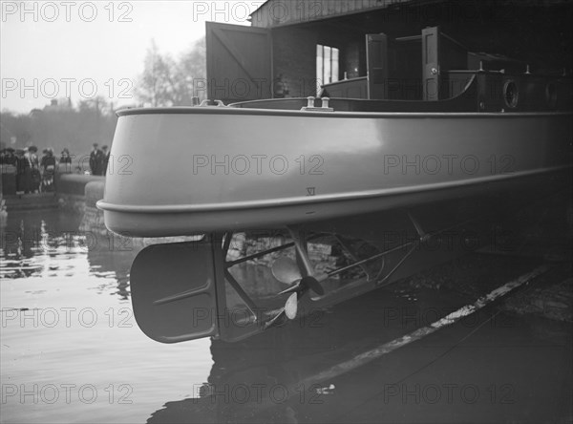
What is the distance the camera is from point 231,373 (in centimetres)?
439

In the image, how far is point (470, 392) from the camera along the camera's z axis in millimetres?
3947

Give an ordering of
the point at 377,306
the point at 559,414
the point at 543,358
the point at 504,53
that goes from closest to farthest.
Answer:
the point at 559,414 → the point at 543,358 → the point at 377,306 → the point at 504,53

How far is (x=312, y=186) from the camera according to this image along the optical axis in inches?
154

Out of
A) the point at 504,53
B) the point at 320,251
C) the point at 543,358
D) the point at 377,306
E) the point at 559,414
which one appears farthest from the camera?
the point at 504,53

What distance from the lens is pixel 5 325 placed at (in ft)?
17.8

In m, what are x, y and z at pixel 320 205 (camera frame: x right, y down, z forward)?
(0.23, -0.04, 3.97)

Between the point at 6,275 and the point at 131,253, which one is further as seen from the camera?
the point at 131,253

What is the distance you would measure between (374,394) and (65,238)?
834 cm

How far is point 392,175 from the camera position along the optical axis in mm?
4312

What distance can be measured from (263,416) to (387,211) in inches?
72.1

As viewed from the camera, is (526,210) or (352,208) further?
(526,210)

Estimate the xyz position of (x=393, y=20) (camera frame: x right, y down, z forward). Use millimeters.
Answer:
(1493, -2661, 8172)

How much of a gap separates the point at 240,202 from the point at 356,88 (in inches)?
107

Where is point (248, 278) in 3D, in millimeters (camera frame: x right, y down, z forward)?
(-480, 845, 7488)

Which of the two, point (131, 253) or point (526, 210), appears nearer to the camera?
point (526, 210)

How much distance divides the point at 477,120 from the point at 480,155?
0.96 feet

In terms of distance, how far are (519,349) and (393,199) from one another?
1.65 meters

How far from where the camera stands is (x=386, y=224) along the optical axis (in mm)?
5082

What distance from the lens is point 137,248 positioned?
32.7 ft

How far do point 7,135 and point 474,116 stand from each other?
856cm

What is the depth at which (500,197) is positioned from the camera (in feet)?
18.7

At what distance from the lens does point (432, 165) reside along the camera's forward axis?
4570 millimetres
